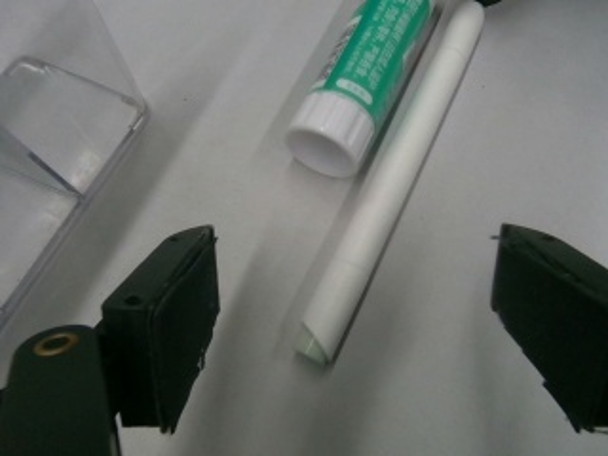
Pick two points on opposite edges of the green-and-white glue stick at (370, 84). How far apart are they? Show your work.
Real span ≈ 2.5 cm
Edge pixels: (330, 63), (395, 97)
Apparent span = sqrt((395 - 330)^2 + (97 - 63)^2) = 73 px
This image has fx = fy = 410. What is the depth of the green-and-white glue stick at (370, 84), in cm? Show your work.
Distance = focal length * real span / apparent span = 410 * 2.5 / 73 = 14.0 cm
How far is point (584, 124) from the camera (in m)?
0.151
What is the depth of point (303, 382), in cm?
11.7
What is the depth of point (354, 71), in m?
0.126
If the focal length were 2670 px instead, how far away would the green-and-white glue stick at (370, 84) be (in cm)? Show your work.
Distance = focal length * real span / apparent span = 2670 * 2.5 / 73 = 91.4 cm
